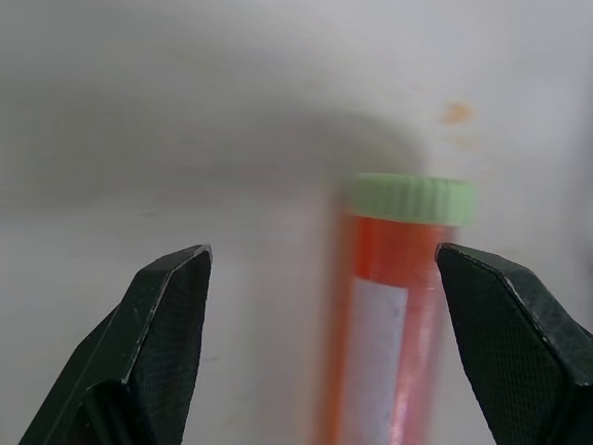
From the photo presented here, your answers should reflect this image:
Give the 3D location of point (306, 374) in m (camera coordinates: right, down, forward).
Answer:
(0.004, 0.053, 0.140)

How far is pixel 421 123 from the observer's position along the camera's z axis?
0.14 metres

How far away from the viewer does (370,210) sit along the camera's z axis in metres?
0.13

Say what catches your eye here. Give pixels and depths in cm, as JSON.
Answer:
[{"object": "cap", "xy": [411, 196], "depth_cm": 12.0}]

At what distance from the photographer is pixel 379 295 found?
0.13 m

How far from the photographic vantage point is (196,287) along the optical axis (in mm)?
91

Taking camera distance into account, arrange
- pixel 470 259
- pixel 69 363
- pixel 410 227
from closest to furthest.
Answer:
pixel 69 363, pixel 470 259, pixel 410 227

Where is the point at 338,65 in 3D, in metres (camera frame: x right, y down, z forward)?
(0.014, -0.051, 0.132)

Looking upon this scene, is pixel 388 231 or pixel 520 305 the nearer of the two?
pixel 520 305

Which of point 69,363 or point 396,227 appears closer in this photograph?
point 69,363

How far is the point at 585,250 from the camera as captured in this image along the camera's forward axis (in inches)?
6.18

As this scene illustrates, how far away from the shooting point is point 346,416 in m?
0.14

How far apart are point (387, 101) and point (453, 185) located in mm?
37

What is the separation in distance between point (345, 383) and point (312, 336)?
0.02 m

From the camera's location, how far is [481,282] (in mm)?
80

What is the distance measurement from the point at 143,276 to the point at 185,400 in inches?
1.01

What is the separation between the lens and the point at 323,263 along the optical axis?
0.450 feet

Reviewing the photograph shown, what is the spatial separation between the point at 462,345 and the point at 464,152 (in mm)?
78
